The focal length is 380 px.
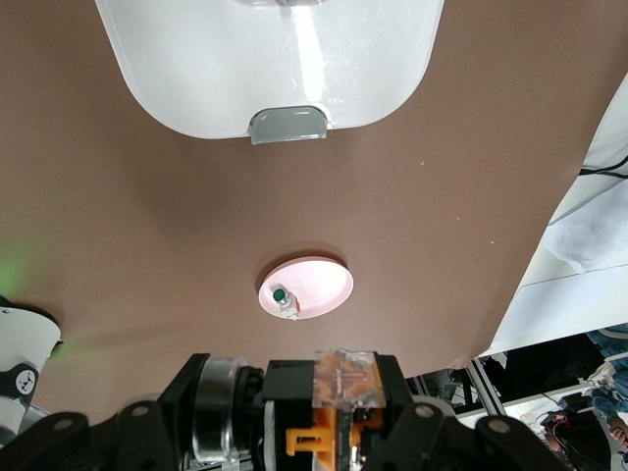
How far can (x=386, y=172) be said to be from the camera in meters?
0.578

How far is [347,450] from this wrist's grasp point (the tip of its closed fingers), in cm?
5.3

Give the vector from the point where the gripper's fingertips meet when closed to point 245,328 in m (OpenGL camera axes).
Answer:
(-0.143, -0.128, -0.652)

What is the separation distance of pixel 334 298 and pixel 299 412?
0.670 m

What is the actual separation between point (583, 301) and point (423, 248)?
0.662m

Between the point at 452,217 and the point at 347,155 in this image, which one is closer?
the point at 347,155

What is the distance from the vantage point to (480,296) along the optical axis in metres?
0.920

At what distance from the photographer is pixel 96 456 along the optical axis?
102mm

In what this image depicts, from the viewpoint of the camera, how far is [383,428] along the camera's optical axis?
12.0 cm

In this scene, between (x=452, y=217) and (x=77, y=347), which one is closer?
(x=452, y=217)

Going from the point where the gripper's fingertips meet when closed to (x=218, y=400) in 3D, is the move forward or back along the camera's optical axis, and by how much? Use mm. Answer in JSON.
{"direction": "back", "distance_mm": 44}

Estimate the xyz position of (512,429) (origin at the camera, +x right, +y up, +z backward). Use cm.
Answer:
(5.3, -5.1, -10.2)

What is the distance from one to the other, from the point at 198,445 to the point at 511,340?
4.126 feet

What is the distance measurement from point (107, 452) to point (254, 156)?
17.54 inches

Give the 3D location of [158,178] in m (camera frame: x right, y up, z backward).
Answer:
(-0.213, 0.082, -0.508)

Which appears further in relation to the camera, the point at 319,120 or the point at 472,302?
the point at 472,302

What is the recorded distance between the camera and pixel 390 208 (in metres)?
0.637

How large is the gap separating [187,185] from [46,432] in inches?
18.01

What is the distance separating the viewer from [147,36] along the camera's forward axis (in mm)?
252

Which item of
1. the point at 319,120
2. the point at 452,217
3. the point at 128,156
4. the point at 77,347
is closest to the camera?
the point at 319,120

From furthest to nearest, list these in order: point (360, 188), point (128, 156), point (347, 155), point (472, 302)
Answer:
point (472, 302) > point (360, 188) > point (347, 155) > point (128, 156)

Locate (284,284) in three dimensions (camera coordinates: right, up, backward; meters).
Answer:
(-0.062, -0.084, -0.720)

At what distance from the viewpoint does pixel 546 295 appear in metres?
0.996

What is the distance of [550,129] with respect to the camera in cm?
57.9

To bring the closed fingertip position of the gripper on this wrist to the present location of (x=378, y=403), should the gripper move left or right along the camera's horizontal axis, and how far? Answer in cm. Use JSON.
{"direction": "right", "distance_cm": 2.9}

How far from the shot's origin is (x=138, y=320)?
72.5 cm

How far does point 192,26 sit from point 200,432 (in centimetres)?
24.8
